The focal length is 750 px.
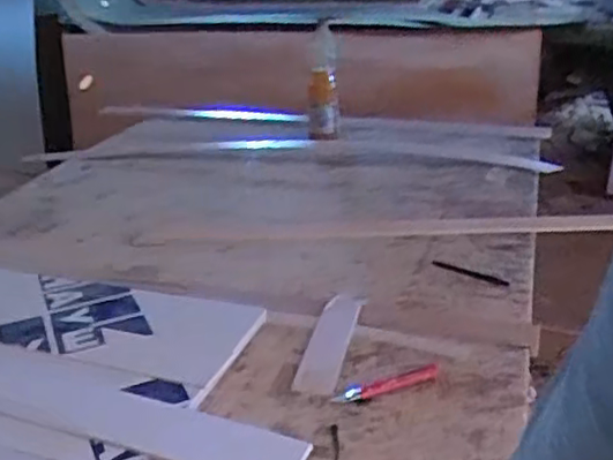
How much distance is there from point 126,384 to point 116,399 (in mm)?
39

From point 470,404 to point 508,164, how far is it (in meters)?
1.030

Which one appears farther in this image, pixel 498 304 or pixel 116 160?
pixel 116 160

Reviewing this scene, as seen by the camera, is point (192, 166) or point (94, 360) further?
point (192, 166)

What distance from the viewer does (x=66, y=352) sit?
3.557ft

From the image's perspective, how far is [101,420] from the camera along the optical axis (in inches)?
36.17

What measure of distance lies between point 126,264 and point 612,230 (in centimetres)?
97.9

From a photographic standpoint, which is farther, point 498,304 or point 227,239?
point 227,239

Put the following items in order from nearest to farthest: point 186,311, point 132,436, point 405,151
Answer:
point 132,436 → point 186,311 → point 405,151

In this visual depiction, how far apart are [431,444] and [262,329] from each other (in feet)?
1.126

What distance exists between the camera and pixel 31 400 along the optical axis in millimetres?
958

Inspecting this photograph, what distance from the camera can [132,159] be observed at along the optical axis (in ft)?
6.809

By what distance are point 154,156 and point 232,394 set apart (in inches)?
47.23

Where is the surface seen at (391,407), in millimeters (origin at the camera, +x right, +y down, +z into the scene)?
(112, 234, 995)

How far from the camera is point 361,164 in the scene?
75.86 inches

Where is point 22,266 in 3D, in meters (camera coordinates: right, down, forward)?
(-0.583, 0.076, 1.537)

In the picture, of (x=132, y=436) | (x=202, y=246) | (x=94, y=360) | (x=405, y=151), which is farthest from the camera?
(x=405, y=151)

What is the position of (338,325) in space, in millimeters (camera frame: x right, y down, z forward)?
(50, 147, 1162)

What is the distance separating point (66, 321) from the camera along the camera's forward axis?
3.815 ft

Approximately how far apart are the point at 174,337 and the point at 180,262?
1.050ft

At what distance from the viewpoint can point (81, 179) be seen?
1944 mm

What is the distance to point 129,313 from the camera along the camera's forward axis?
119.5cm

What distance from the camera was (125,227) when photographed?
5.458 ft
